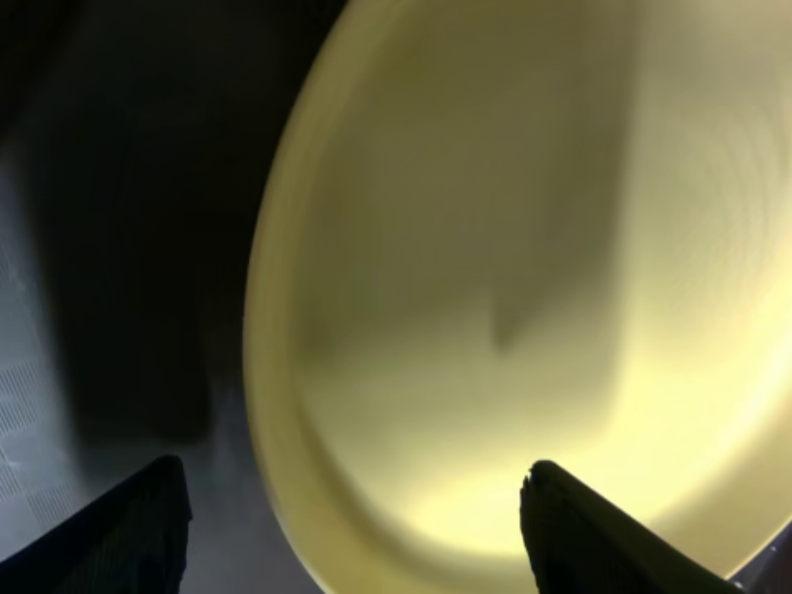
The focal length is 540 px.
Query: How much does the wrist need to advance for the fingertips to be even with the round yellow plate near 568,263? Give it in millimetres. Roughly is fine.
Result: 38
Query: How much should the claw move across and up or down to aim at the round yellow plate near 568,263? Give it in millimetres. Roughly is fine. Count left and up as positive.
Result: -47, +27
